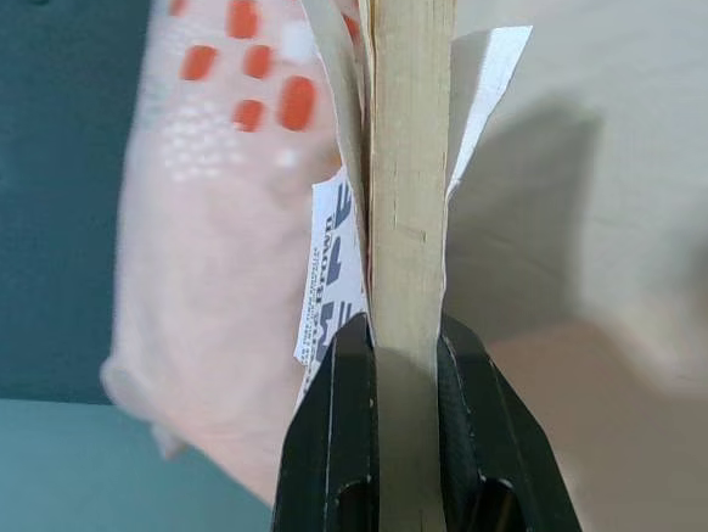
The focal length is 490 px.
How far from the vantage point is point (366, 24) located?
0.098 m

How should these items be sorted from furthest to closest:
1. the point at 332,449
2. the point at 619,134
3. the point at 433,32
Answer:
the point at 619,134, the point at 433,32, the point at 332,449

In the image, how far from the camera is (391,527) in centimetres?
8.1

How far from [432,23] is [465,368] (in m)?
0.067

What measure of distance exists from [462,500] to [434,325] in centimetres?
2.8

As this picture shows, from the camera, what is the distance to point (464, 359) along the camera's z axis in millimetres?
84

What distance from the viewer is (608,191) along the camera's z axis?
18.4cm

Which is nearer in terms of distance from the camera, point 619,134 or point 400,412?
point 400,412

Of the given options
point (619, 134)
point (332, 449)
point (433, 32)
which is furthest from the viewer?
point (619, 134)

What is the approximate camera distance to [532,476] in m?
0.067

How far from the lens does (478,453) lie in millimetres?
69

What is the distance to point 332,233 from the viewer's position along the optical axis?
16.6cm

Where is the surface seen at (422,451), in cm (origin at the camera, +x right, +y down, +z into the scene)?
(1.1, 3.1, 8.2)

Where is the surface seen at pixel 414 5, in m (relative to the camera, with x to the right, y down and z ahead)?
(0.012, -0.052, 0.097)

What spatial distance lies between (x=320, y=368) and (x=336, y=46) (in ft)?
0.255

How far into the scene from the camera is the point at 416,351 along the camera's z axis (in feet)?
0.274

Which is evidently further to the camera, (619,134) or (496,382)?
(619,134)

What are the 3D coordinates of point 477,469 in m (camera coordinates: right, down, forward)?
(0.017, 0.028, 0.067)

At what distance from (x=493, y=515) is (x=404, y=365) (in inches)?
1.00

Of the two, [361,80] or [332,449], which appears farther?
[361,80]

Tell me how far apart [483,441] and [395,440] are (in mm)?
17

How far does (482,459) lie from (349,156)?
6.5 centimetres

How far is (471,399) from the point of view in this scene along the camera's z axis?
76mm
